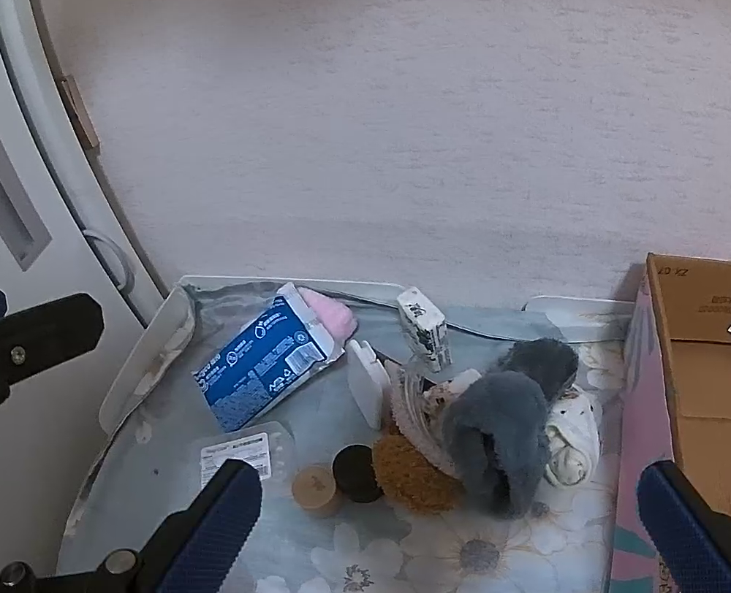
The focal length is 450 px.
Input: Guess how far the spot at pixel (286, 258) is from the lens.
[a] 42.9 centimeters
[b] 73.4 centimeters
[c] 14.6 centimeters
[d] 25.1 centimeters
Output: a
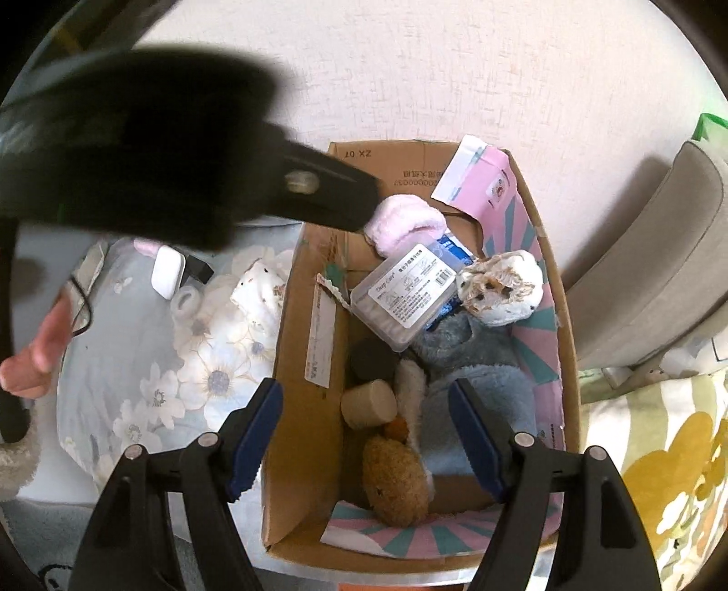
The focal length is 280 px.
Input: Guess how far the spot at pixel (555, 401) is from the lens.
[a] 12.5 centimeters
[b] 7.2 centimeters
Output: a
